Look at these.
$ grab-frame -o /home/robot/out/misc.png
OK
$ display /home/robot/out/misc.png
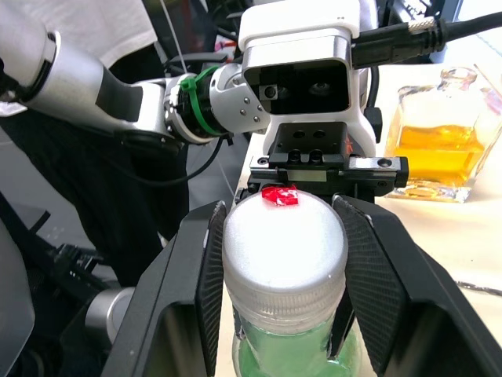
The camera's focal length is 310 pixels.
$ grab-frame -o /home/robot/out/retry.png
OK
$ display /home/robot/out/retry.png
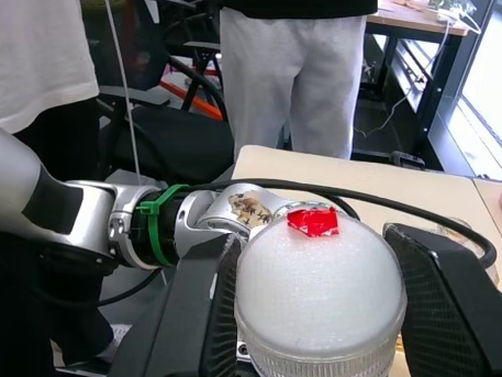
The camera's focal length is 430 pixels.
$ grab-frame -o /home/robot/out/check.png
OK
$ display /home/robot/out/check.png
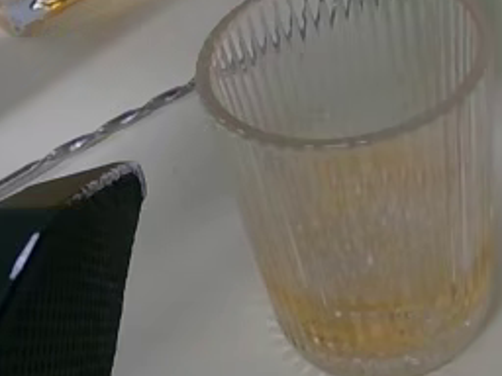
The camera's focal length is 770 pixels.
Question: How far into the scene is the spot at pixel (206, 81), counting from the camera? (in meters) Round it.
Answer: 0.18

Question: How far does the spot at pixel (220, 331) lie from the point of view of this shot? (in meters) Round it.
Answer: 0.24

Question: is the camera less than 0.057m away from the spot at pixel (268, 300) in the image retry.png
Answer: Nope.

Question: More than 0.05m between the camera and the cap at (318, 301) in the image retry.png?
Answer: Yep.

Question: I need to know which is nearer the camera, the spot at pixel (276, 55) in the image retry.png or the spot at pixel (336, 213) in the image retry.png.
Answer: spot at pixel (336, 213) in the image retry.png

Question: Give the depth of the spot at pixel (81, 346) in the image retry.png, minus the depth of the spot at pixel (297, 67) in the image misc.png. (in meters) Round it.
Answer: 1.01

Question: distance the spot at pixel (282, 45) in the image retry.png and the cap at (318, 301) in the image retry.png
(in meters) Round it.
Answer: 1.00

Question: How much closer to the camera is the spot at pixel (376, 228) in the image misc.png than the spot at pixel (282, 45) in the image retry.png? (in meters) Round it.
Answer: 0.94

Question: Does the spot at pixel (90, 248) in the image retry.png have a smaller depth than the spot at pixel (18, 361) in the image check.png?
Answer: Nope.

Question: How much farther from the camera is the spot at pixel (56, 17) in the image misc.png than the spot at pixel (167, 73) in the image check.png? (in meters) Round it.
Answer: 0.11

